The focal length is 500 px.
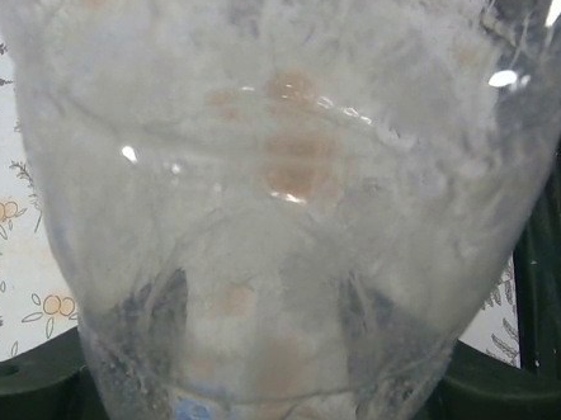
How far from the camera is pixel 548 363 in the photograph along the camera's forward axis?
238mm

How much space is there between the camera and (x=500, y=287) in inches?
9.65

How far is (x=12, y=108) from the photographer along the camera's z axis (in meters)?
0.278

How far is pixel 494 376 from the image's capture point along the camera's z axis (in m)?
0.076

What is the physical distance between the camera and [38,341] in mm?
242

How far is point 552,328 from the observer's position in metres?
0.243

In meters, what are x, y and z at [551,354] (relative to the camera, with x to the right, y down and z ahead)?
(0.130, 0.070, 0.239)

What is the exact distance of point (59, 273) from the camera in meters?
0.252

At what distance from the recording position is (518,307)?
0.246m

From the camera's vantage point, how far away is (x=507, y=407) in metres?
0.047

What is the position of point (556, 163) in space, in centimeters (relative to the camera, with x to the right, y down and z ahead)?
(14.7, -2.5, 26.7)
